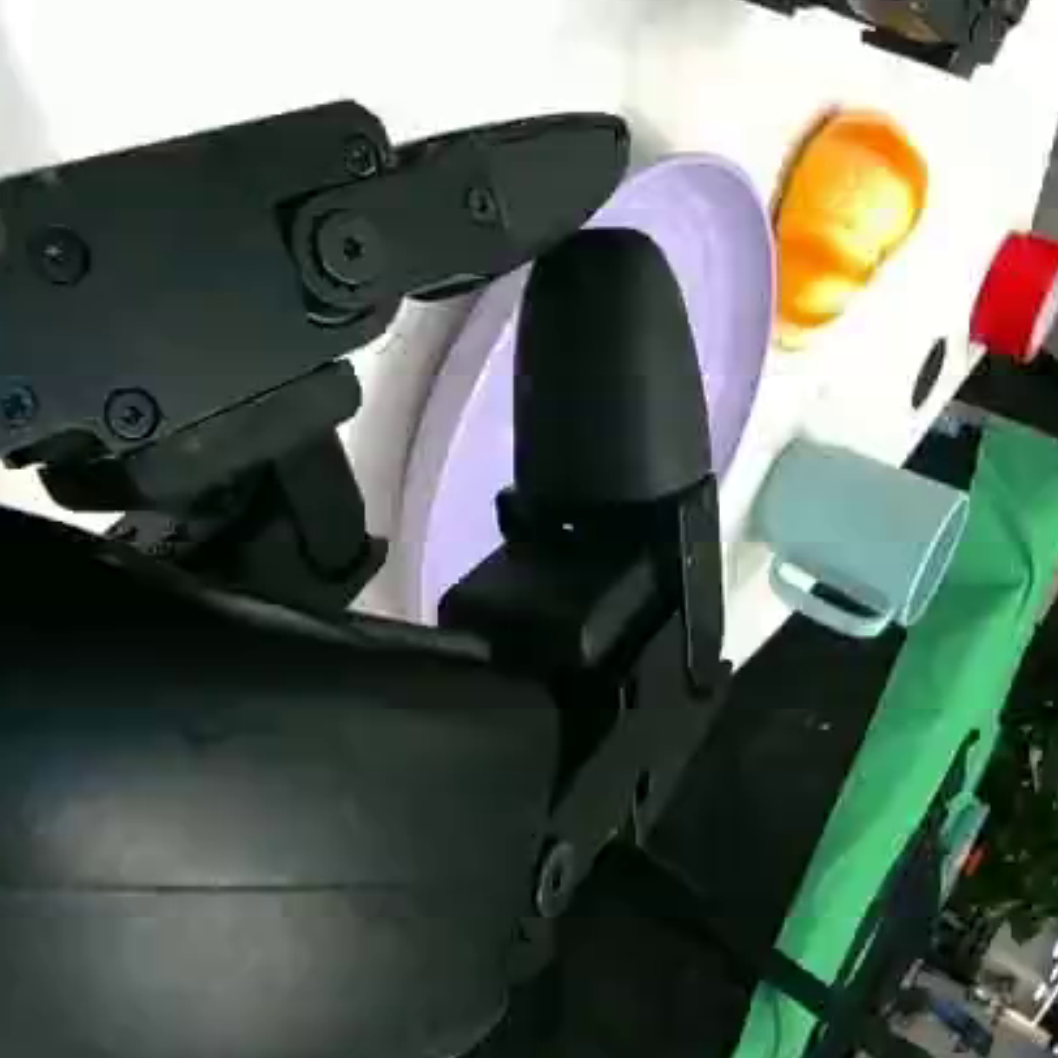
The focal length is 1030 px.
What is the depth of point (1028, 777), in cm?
412.5
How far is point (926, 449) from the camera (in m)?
1.142
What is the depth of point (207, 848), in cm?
5.8
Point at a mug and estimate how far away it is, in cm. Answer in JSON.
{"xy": [853, 525], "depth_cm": 53.5}
